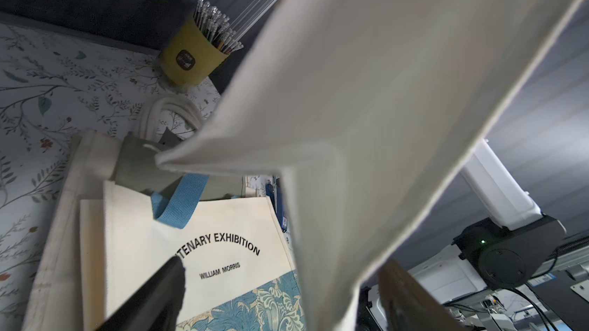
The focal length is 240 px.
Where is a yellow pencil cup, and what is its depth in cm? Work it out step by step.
Position in the image: (190, 58)
Edges: (167, 77), (206, 39)
Span in pixels = sqrt((206 - 167)^2 + (77 - 39)^2) = 54 px
Real span: about 12.7 cm
Distance from the camera = focal length * real span / span in pixels = 240 * 12.7 / 54 = 56.4 cm
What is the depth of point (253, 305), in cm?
35.8
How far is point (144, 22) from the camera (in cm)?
54.5
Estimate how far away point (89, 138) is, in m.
0.299
